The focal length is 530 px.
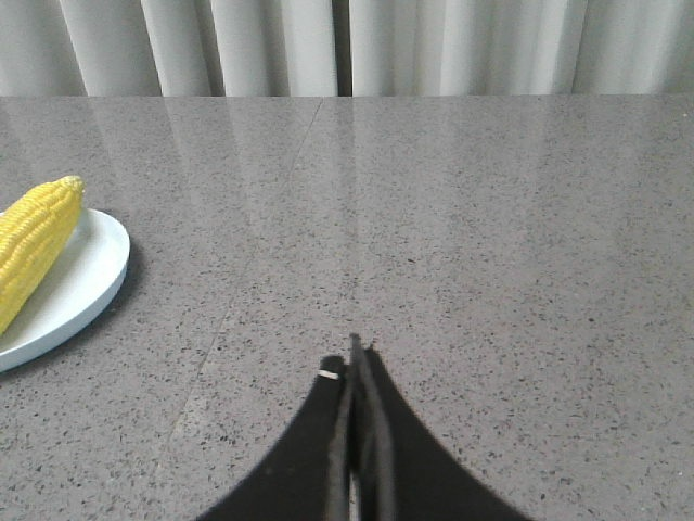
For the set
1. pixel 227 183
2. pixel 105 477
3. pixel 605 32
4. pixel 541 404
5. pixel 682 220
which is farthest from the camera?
pixel 605 32

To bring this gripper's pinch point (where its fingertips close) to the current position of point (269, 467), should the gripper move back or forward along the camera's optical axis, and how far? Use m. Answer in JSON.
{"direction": "back", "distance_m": 0.043}

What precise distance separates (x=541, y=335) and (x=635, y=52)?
48.1 centimetres

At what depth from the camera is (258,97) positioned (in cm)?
70.8

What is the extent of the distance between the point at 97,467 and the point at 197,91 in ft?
1.896

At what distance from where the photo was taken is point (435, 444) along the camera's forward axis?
0.078 meters

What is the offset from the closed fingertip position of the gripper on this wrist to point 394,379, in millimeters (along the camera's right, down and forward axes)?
(26, 43, 190)

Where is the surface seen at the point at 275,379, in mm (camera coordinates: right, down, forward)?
(-39, 76, 311)

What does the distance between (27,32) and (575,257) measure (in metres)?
0.746

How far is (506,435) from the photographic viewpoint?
0.897ft

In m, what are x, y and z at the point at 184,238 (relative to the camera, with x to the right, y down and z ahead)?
(-0.130, -0.008, 0.438)

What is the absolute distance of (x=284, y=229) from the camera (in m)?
0.440

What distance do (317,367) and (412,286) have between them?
0.318 ft

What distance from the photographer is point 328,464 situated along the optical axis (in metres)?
0.073

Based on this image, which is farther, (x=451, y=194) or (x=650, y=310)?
(x=451, y=194)

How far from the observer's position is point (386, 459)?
0.242 ft

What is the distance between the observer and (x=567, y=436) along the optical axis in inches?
10.70

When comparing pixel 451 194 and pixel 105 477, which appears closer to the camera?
pixel 105 477

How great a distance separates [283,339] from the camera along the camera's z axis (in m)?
0.337

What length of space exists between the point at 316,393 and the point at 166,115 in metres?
0.642

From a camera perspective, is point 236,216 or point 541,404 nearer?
point 541,404

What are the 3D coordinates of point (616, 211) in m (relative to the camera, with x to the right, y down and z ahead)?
(0.223, -0.030, 0.440)

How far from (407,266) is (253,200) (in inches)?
6.60

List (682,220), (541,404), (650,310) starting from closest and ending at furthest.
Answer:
(541,404)
(650,310)
(682,220)

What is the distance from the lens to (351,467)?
9.3 cm

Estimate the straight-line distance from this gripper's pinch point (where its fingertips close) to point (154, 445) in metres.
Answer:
0.203

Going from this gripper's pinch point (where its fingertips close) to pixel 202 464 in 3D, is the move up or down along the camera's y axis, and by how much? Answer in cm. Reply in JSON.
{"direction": "down", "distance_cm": 7.6}
